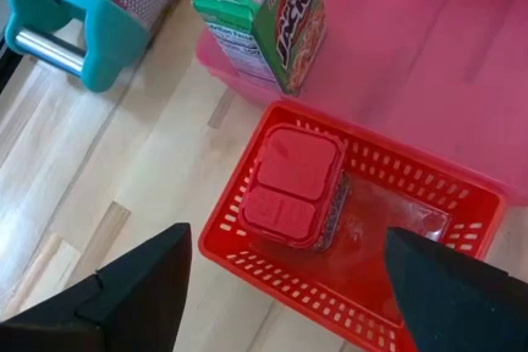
> Which is farther from the tips of the gripper's fingers, the green box seen at (268, 16) or the red-lidded container seen at (285, 181)?
(A) the red-lidded container
(B) the green box
(B) the green box
> In this photo, is the gripper on the left or the right side of the red basket seen at (433, 213)?
(A) left
(B) right
(A) left
> To reach the green box seen at (268, 16), which way would the pink tray seen at (494, 71) need to slide across the image, right or left?
(A) left
(B) right
(A) left
> Along the gripper's pointing axis, does a displacement of 42 centimeters bring the fingertips beyond the plane level with the pink tray seen at (494, 71)?
(A) Yes
(B) No
(A) Yes
> Considering only up and down in the image, which one takes the gripper away from the pink tray seen at (494, 71)?
(A) down
(B) up
(A) down
> Toward the pink tray seen at (494, 71), does the red basket seen at (433, 213) need to move up or down in the image?
(A) up
(B) down
(A) up
